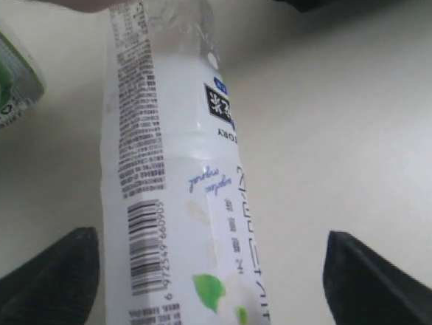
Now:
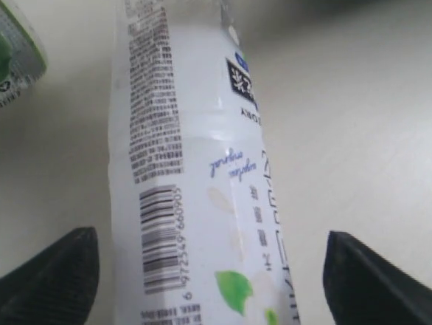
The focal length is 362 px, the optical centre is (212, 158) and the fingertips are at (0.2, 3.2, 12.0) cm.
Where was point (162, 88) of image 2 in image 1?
[147, 112]
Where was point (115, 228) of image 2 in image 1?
[106, 238]
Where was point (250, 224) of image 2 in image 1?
[224, 233]
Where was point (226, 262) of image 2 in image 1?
[202, 267]
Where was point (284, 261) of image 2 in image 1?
[256, 265]
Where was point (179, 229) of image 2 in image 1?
[161, 238]
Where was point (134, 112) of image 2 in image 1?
[123, 134]
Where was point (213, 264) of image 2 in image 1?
[191, 269]
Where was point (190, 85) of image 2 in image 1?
[171, 109]
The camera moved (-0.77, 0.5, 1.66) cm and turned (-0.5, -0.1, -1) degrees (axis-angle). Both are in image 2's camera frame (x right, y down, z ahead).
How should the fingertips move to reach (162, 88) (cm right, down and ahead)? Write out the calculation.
Match in image 1: (147, 112)
Lens distortion: small
With the camera's turn undone = (147, 112) rotated by (0.5, 0.1, 1) degrees = (148, 108)
Parallax in y = 108 - 88 = 20 px
Pixels from centre = 108 - 158 = -50 px
Depth = (focal length * move down - pixels from centre * move ahead) / parallax = (362 * 0.5 - (-50) * 1.66) / 20 = (181 - (-83)) / 20 = 264 / 20 = 13.2 cm
Right of the camera = (x - centre x) * depth / focal length = (162 - 212) * 13.2 / 362 = -1.8 cm
Down from the camera = (y - centre y) * depth / focal length = (88 - 158) * 13.2 / 362 = -2.6 cm
Offset = (right, down, depth) - fingertips = (-1.8, -2.6, 13.2) - (0.2, 3.2, 12.0) = (-2.0, -5.8, 1.2) cm
Would the fingertips close on that exact spot? no
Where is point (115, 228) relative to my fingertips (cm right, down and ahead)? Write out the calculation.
Match in image 1: (106, 238)
Lens distortion: small
With the camera's turn undone = (106, 238) rotated by (0.5, 0.1, 1) degrees = (106, 233)
Parallax in x = 106 - 115 = -9 px, too small to triangulate
Depth ~ 12.0 cm
Right of the camera = (x - centre x) * depth / focal length = (115 - 212) * 12.0 / 362 = -3.2 cm
Down from the camera = (y - centre y) * depth / focal length = (228 - 158) * 12.0 / 362 = 2.3 cm
Offset = (right, down, depth) - fingertips = (-3.2, 2.3, 12.0) - (0.2, 3.2, 12.0) = (-3.4, -0.9, 0.0) cm
Would the fingertips close on that exact spot? maybe
